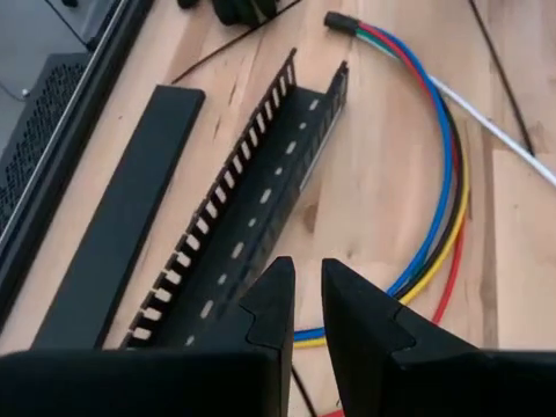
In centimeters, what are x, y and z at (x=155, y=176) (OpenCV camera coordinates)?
(-10.7, -2.8, 32.9)

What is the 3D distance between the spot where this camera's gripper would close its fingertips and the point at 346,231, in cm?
19.0

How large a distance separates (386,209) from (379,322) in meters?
0.24

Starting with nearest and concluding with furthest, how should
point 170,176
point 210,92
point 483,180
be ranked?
point 483,180
point 170,176
point 210,92

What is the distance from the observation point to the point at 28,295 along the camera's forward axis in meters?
0.30

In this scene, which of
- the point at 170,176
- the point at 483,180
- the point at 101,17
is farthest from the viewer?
the point at 101,17

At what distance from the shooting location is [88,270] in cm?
30.0

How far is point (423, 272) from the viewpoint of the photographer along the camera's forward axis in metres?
0.27

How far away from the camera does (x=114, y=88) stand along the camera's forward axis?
1.291 ft

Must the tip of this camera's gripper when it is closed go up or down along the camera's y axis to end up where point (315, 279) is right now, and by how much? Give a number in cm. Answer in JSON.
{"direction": "down", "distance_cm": 3.3}

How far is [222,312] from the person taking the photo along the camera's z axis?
277 mm

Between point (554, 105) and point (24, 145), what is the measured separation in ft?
2.83

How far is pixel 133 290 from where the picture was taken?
0.30m

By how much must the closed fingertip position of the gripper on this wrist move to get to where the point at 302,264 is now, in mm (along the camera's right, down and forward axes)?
(9, 23, 177)

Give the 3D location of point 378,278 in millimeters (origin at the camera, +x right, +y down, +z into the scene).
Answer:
(74, 52, 275)

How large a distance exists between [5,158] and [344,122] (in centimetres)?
73.0

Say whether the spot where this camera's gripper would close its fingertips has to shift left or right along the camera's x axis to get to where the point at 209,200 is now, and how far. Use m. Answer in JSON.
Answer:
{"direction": "left", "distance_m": 0.062}

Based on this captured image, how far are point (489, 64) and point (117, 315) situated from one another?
1.280 feet

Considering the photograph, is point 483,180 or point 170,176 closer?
point 483,180

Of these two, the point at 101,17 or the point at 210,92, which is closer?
the point at 210,92

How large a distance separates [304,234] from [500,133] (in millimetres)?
185

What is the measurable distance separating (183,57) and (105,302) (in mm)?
261

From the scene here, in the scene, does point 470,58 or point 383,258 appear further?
point 470,58

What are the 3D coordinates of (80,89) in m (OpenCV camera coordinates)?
(-0.196, -0.118, 0.372)

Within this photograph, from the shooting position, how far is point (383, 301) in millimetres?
76

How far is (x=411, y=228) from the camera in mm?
288

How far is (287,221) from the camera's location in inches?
11.94
